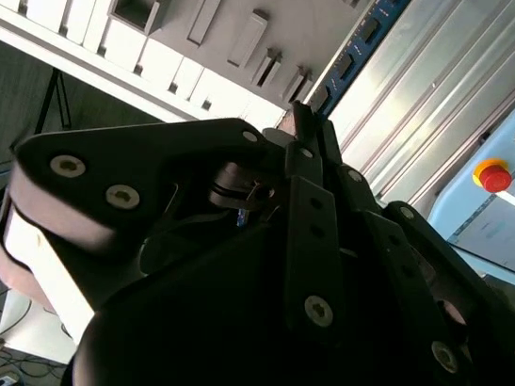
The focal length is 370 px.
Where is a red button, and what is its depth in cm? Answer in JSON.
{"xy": [496, 179], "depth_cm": 38.5}
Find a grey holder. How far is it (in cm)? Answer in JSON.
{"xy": [126, 9], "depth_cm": 33.7}
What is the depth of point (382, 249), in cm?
9.2
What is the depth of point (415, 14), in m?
0.356
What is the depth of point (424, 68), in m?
0.382
